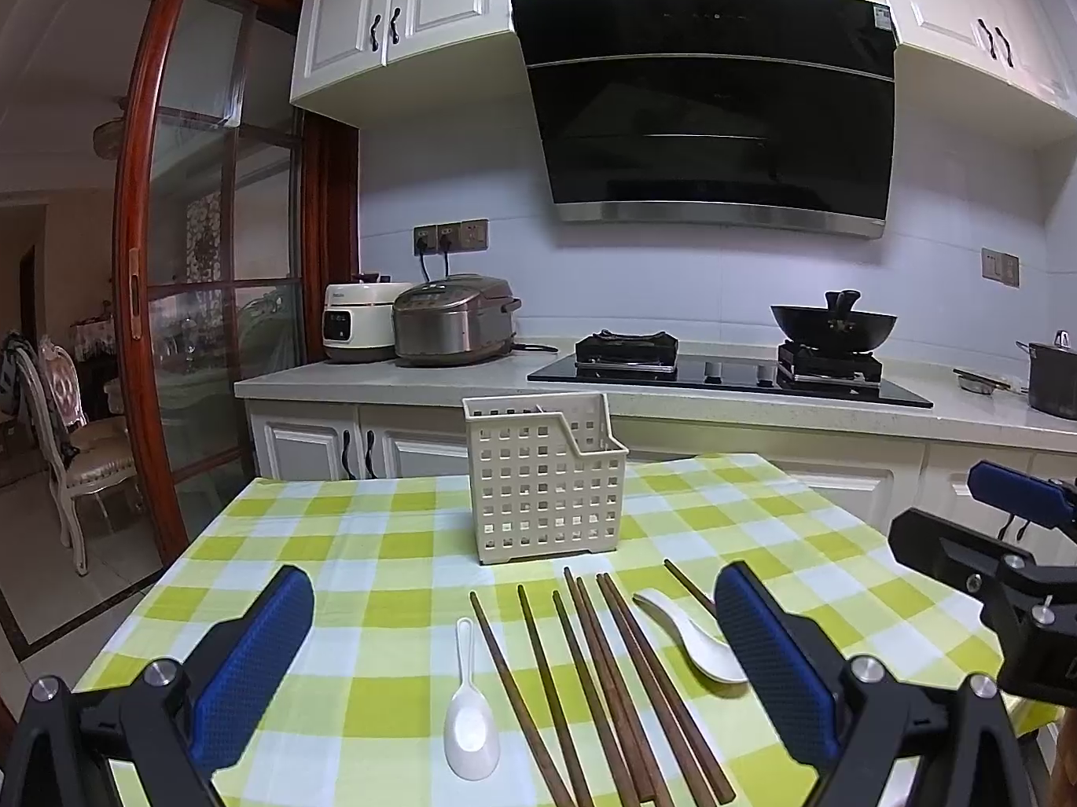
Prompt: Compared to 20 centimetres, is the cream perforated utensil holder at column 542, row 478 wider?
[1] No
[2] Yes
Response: 1

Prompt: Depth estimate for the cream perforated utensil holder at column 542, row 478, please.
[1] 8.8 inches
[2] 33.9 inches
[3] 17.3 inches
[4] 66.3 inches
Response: 3

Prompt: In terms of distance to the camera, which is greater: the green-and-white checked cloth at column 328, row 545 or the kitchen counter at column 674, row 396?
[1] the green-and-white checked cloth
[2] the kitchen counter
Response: 2

